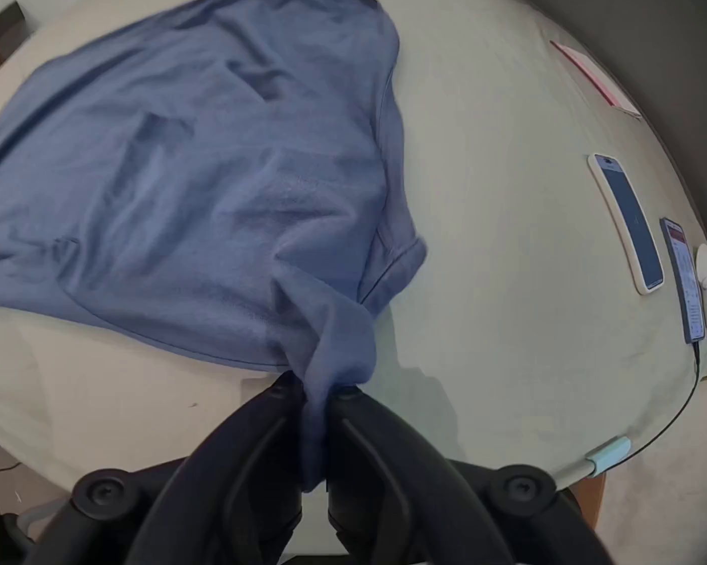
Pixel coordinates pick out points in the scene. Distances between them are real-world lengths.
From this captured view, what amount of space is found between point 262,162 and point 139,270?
0.366 ft

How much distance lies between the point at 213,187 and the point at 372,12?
288 millimetres

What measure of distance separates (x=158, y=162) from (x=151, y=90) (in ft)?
0.337

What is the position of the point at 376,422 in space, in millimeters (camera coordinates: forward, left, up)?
(79, -8, -41)

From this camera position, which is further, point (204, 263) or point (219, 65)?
point (219, 65)

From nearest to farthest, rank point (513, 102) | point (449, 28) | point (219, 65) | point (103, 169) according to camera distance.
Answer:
point (103, 169), point (219, 65), point (513, 102), point (449, 28)

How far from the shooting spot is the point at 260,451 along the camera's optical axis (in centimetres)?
6.4

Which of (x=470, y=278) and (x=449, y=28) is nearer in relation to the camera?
(x=470, y=278)

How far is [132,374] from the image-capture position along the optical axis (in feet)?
0.458

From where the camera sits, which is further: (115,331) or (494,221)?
(494,221)

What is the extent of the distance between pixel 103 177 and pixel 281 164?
0.157 metres

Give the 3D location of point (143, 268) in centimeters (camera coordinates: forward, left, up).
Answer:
(15.2, 13.6, 0.6)

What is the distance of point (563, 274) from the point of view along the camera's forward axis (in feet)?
0.618

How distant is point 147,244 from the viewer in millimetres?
154

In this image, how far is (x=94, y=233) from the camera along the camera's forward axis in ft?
0.498

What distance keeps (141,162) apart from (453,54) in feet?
1.124

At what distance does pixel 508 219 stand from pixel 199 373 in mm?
228

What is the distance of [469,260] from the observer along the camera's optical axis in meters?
0.181

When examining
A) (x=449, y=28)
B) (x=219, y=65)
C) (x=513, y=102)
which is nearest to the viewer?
(x=219, y=65)

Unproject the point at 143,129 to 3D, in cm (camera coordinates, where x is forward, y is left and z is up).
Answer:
(17.3, 17.5, 12.9)

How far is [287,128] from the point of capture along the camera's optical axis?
18.2 cm

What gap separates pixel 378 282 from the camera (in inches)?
6.57

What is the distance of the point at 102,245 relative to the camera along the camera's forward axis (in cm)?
15.1
